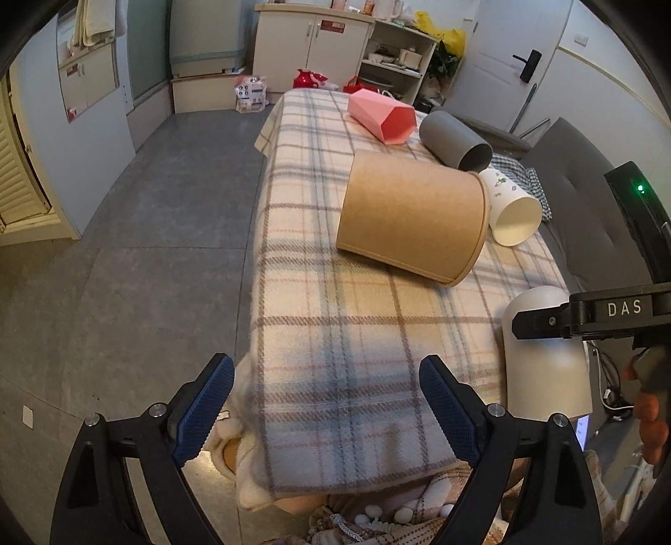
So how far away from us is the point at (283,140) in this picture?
Roughly 0.268 m.
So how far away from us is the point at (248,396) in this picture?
Roughly 0.140 m.
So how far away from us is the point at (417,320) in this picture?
Roughly 0.176 m.
